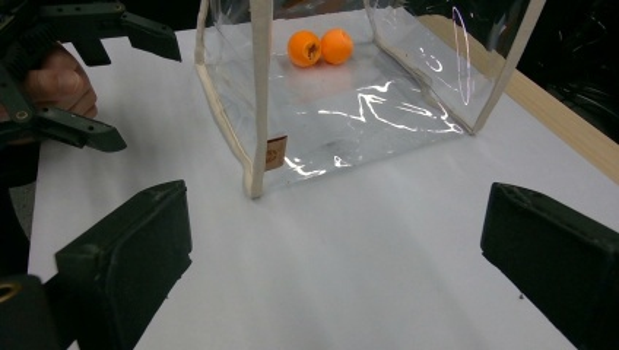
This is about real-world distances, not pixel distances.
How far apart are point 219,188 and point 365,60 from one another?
10.20 inches

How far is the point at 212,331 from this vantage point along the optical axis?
0.657 ft

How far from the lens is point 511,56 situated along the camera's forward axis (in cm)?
27.8

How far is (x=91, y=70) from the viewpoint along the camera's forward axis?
0.35 metres

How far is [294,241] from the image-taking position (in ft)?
0.80

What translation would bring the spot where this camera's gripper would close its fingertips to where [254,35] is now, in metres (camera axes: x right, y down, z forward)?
(-0.036, -0.080, 0.049)

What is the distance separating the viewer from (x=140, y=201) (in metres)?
0.07

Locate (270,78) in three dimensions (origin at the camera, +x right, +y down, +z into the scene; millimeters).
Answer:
(-43, -113, 367)

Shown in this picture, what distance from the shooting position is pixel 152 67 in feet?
1.18

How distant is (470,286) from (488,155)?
0.487 ft

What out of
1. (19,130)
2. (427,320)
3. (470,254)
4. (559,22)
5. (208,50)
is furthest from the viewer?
(559,22)

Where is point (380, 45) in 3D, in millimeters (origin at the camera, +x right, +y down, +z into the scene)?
(99, -178, 433)

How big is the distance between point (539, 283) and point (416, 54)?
0.41 metres

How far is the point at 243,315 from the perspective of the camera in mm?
208

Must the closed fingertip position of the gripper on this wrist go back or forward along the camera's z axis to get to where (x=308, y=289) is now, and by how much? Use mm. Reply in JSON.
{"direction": "forward", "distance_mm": 110}

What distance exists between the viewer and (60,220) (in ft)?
0.78

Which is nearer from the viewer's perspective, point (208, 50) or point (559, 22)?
point (208, 50)

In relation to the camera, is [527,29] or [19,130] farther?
[527,29]

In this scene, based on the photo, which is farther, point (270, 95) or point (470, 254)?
point (270, 95)

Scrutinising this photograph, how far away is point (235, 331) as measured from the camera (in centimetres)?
20.1

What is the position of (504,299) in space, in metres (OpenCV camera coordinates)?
(0.143, 0.091, 0.229)

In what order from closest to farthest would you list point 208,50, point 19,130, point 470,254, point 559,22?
1. point 19,130
2. point 470,254
3. point 208,50
4. point 559,22

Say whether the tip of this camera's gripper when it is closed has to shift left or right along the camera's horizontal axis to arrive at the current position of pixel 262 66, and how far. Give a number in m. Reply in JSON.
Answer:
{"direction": "left", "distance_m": 0.034}

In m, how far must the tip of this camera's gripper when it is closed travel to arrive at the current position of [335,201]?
0.16

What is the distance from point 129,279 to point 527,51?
1.73m

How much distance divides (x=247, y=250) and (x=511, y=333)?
193 mm

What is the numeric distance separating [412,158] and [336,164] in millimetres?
76
